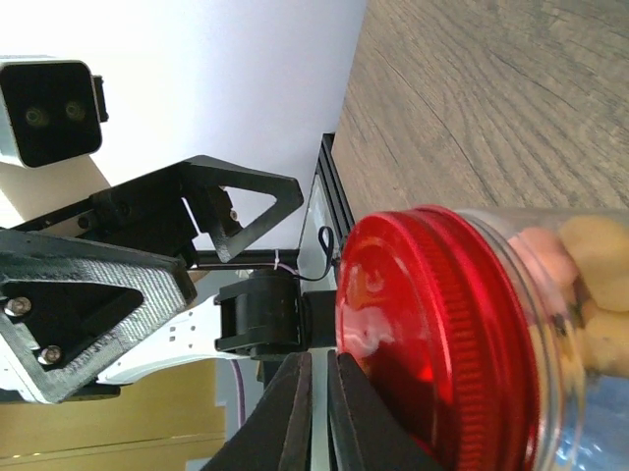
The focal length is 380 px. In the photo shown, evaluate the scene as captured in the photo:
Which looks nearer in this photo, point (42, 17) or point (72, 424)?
point (42, 17)

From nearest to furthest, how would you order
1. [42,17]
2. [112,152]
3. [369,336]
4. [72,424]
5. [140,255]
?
1. [369,336]
2. [140,255]
3. [42,17]
4. [112,152]
5. [72,424]

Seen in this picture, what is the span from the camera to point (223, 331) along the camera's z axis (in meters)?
0.381

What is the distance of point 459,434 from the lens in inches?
2.64

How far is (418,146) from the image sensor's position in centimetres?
31.7

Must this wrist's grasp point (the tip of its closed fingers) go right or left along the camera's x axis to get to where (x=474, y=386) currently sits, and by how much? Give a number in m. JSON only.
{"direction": "right", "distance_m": 0.027}

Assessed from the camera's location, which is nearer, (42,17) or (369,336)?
(369,336)

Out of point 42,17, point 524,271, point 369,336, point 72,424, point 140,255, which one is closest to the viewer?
point 524,271

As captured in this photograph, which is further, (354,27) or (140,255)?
(354,27)

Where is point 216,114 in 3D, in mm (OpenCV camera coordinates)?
(-141, -178, 561)

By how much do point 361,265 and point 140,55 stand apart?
50.5cm

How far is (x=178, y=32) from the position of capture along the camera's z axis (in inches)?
18.59

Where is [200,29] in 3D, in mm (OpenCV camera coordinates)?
(-141, -257, 475)

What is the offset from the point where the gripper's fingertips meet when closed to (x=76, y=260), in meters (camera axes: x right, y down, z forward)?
(-0.079, -0.026, 0.029)

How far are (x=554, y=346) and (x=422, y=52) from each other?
296 mm

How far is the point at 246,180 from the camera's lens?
0.685ft

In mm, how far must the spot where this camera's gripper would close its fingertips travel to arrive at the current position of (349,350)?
20

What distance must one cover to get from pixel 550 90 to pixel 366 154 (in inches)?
9.92

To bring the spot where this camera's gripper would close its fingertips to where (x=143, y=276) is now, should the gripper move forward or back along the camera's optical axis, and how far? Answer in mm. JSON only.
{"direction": "forward", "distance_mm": 27}

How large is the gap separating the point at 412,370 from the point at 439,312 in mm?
17

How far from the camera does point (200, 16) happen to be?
0.463 m

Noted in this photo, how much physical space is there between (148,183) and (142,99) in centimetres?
38.2

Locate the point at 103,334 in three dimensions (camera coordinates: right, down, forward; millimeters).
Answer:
(-75, 35, 137)

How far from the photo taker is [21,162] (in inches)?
6.24

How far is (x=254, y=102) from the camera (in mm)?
558

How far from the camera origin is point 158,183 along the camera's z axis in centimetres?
21.4

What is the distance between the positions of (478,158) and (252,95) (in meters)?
0.392
